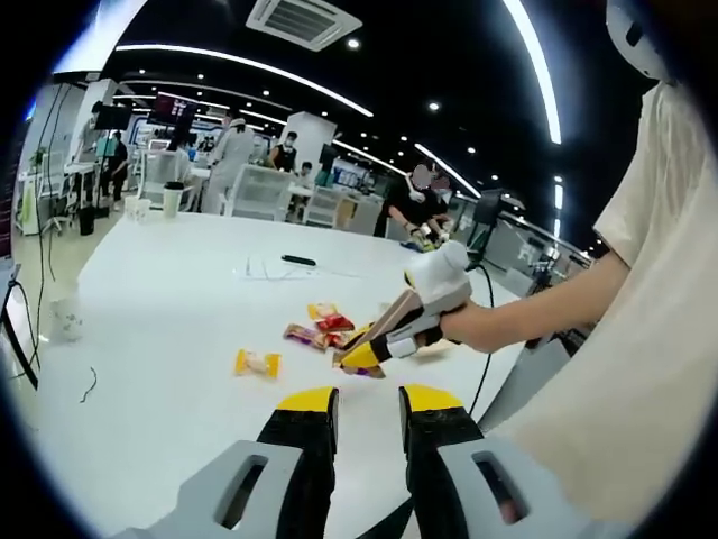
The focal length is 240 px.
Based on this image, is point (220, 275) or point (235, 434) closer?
point (235, 434)

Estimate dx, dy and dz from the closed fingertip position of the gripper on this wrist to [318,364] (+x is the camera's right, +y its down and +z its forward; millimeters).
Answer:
(-79, 104, 264)

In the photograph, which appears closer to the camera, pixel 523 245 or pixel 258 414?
pixel 258 414

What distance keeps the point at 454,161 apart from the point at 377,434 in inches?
225.80

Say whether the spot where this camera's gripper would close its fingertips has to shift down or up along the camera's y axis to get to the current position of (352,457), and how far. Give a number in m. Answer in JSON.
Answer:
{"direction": "down", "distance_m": 0.184}

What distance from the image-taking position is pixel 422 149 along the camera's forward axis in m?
4.82

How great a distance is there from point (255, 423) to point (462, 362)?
496 mm

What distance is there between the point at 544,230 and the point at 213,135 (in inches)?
328.20

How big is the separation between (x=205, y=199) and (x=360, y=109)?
312.1 cm

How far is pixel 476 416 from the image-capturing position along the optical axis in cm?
37.0

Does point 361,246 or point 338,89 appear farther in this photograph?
point 338,89

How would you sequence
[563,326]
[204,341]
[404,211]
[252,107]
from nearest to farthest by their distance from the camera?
[563,326] → [204,341] → [404,211] → [252,107]

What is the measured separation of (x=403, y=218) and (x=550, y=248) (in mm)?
4717

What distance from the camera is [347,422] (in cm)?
29.4

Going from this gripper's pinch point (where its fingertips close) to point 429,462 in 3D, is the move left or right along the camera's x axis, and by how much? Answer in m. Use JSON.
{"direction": "right", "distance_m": 0.022}

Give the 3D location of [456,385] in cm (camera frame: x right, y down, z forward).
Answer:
(19.6, 23.7, 44.7)

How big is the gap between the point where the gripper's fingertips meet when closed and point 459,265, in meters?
0.20

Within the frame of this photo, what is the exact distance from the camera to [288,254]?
0.81m

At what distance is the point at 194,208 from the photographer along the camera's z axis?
2.01 metres

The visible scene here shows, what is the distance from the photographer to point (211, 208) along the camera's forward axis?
2047 mm

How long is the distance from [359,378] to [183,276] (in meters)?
0.46

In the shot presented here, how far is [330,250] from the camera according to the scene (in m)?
1.01

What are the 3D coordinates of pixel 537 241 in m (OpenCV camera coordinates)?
(3.999, -0.766, 4.416)

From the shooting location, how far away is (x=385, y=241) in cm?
160.5

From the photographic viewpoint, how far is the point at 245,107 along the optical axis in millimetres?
4446

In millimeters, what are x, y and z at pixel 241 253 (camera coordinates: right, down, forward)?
(-384, -68, 671)

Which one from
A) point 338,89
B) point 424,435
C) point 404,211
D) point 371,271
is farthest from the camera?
point 338,89
